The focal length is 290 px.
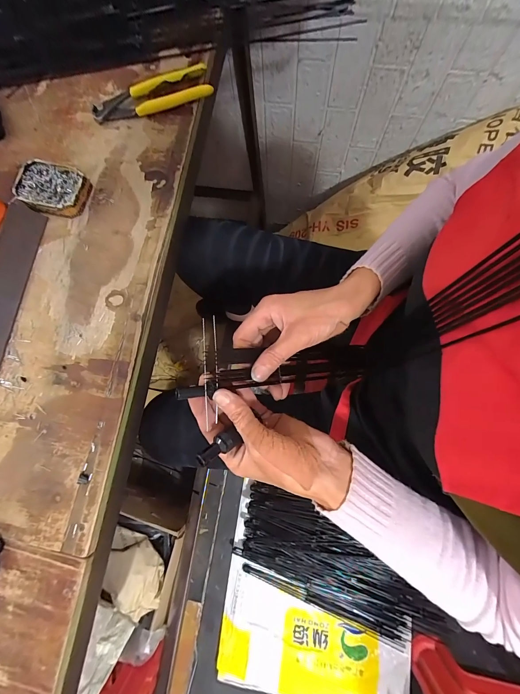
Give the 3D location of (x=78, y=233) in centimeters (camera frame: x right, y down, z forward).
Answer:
(-23.4, -14.6, 37.0)

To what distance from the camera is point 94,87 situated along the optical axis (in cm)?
40.4

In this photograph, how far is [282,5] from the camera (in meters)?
0.40

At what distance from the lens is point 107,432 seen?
32.0cm

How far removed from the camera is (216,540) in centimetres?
96.2

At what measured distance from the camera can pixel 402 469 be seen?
37.2 centimetres

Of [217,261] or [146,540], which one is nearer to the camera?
[217,261]

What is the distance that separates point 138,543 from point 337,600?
61.7cm

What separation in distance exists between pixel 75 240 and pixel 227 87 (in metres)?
0.57

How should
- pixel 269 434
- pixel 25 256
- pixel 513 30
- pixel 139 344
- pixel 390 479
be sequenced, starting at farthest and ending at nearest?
pixel 513 30, pixel 25 256, pixel 139 344, pixel 390 479, pixel 269 434

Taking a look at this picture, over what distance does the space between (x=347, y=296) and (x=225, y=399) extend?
0.15 m

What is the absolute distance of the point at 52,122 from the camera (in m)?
0.40

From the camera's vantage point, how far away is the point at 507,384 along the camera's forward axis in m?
0.19

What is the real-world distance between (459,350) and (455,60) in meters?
0.69

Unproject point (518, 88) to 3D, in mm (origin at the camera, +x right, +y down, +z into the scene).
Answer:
(522, -521, 578)

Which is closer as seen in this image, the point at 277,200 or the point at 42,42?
the point at 42,42

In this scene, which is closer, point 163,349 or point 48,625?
point 48,625

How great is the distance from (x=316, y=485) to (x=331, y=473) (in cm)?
1.8

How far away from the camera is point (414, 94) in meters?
0.62

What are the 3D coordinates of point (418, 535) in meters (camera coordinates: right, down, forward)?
(0.142, 0.169, 0.257)

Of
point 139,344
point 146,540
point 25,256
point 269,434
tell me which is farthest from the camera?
point 146,540

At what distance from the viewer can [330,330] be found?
0.879 feet

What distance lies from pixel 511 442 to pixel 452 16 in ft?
2.38
